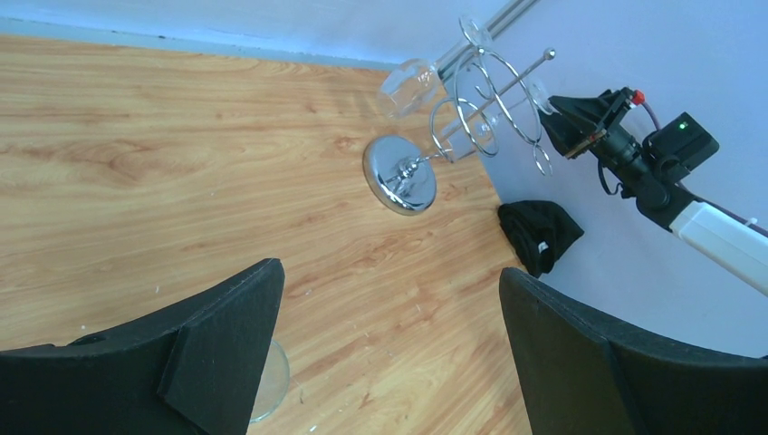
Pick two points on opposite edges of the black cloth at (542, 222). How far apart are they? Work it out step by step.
Real size: about 14.1 cm
Opposite edges: (513, 249), (561, 206)
Size in the image = sqrt((561 - 513)^2 + (249 - 206)^2) = 64 px
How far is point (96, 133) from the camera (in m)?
0.402
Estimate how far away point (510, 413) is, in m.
0.619
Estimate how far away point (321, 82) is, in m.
0.646
